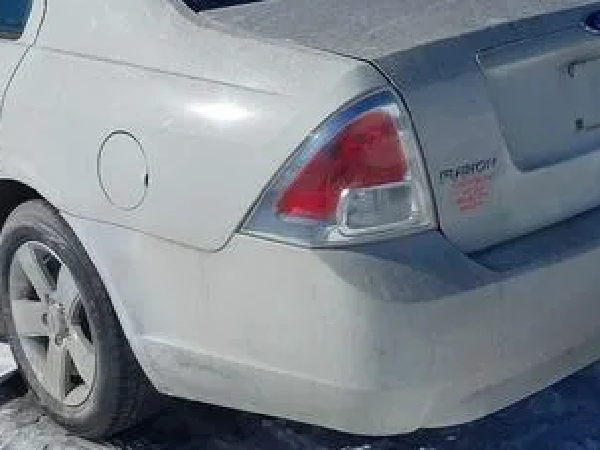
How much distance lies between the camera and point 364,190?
2.19 m

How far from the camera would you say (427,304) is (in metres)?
2.20

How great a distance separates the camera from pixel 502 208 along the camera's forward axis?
2.35 meters

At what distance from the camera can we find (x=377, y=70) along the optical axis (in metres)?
2.19

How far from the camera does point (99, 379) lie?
9.05ft

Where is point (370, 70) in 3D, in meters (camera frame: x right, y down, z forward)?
(0.14, -0.32, 2.19)

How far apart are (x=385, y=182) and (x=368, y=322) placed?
0.29 metres

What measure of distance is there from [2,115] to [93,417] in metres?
0.86

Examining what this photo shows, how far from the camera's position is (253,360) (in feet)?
7.76

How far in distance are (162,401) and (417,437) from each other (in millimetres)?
702

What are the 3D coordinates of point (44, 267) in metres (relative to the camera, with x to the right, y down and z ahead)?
(-0.71, 0.12, 2.93)

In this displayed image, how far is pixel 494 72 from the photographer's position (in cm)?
232

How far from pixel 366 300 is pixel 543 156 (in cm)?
57

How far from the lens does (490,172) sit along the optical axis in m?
2.31

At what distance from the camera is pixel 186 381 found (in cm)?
254

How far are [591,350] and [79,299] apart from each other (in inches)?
50.6

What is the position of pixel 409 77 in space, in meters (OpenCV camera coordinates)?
(0.22, -0.30, 2.20)

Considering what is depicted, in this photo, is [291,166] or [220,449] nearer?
[291,166]

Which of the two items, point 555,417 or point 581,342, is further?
point 555,417

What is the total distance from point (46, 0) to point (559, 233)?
146 centimetres
